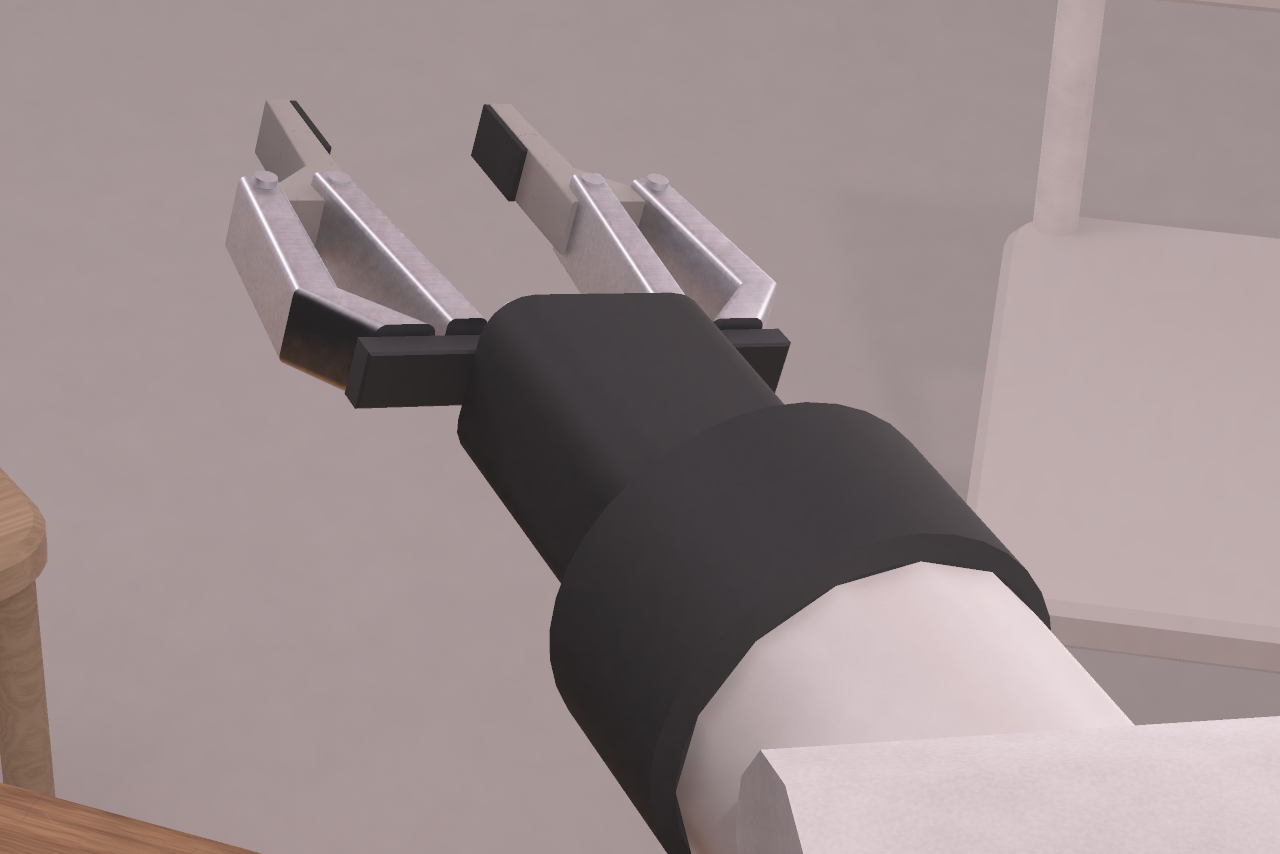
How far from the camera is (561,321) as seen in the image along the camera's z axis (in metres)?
0.564

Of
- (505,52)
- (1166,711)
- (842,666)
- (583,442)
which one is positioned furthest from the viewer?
(505,52)

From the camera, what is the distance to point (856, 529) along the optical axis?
492 mm

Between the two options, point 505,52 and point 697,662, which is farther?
point 505,52

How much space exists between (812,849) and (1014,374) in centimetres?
146.2

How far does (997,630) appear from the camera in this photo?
1.580ft

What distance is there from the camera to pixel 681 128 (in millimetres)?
3067

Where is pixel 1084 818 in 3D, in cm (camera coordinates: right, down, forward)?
(6.0, 5.3, 43.2)

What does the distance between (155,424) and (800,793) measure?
2.227 meters

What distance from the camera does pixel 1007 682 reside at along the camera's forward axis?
470 millimetres

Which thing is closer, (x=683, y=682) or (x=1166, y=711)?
(x=683, y=682)

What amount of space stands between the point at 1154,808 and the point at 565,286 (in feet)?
7.863

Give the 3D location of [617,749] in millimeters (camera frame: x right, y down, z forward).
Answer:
(-4, 51, 507)

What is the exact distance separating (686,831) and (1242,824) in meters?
0.102

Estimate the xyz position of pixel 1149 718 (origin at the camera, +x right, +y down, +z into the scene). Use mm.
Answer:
(372, 213, 2344)

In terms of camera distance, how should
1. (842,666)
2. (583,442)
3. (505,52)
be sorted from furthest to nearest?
(505,52), (583,442), (842,666)

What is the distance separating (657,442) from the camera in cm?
53.5

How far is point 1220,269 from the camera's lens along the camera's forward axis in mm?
1979

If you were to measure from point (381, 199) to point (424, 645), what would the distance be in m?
0.666

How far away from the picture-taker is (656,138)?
3.050m

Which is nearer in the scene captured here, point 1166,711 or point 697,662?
point 697,662

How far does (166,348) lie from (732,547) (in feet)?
7.424

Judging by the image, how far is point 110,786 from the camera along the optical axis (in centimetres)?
224.6
